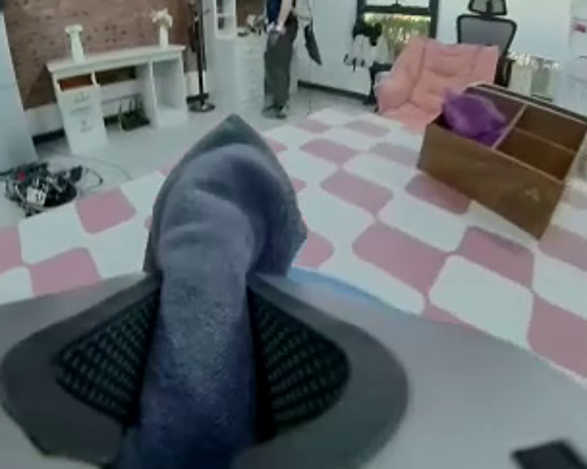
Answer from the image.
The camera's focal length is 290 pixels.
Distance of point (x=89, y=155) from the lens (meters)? 1.94
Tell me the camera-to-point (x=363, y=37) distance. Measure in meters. 2.97
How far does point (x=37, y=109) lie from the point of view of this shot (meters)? 1.80
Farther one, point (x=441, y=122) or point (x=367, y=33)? point (x=367, y=33)
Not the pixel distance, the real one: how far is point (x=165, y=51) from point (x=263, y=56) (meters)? 1.04
